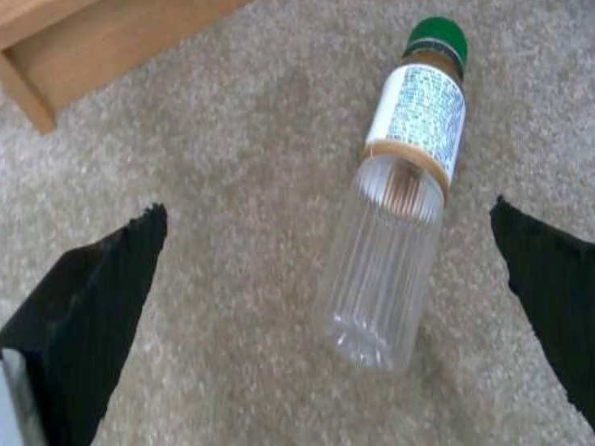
Distance of the point at (309, 358) from the lens? Use centimetres. Roughly is fine. Answer in a sentence. It's 23cm away.
Distance of the point at (200, 318) from the lens? Use centimetres. Roughly is fine. Answer in a sentence. It's 24cm away.
Distance of the point at (454, 62) from the lens? Use centimetres. Roughly is fine. Answer in a sentence. It's 24cm away.
Distance of the point at (45, 123) from the lens? Use centimetres. Roughly is fine. Answer in a sentence. It's 31cm away.
Distance of the point at (433, 408) from the lens? Use centimetres. Roughly is fine. Answer in a sentence. It's 21cm away.
Distance of the point at (482, 99) from the lens? Use centimetres. Roughly is fine. Answer in a sentence. It's 28cm away.
Estimate the camera's range to the point at (450, 258). Use centimetres. Roughly is fine. Tell me briefly. Close to 24cm.
If you stretched a string from the point at (433, 408) straight to the point at (200, 318), how long would it be? Use centimetres. Roughly is fine. Answer in a sentence. The distance is about 14cm.
